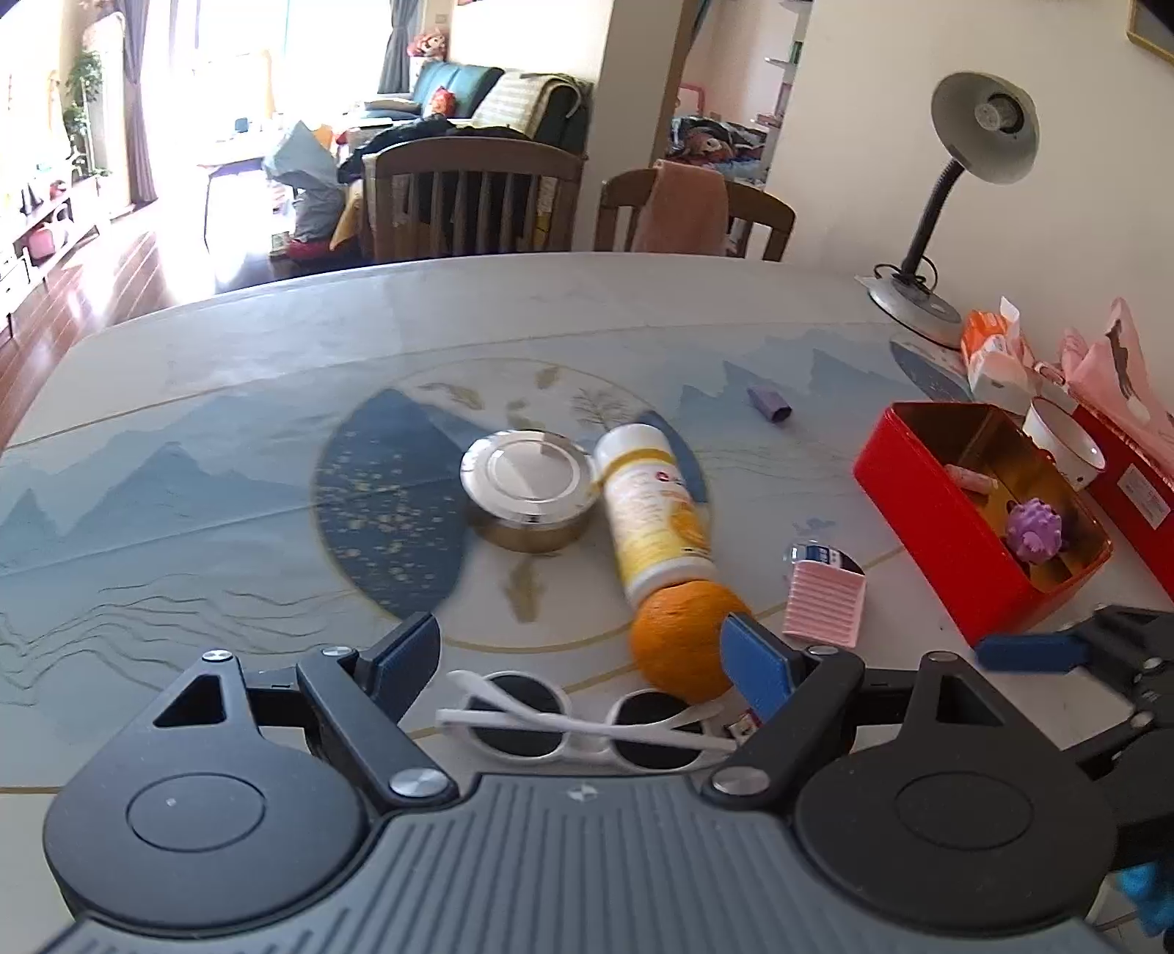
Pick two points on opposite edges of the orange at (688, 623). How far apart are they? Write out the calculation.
Real size ≈ 4.9 cm
Endpoints: (671, 693), (699, 580)
Size in pixels = sqrt((699 - 671)^2 + (693 - 580)^2) = 116 px
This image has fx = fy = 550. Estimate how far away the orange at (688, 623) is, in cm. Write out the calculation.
Distance from the camera = focal length * real size / size in pixels = 550 * 4.9 / 116 = 23.2 cm
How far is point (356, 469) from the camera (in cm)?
31.0
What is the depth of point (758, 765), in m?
0.063
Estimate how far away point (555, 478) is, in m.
0.294
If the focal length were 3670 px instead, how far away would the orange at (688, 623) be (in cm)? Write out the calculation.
Distance from the camera = focal length * real size / size in pixels = 3670 * 4.9 / 116 = 155.0 cm
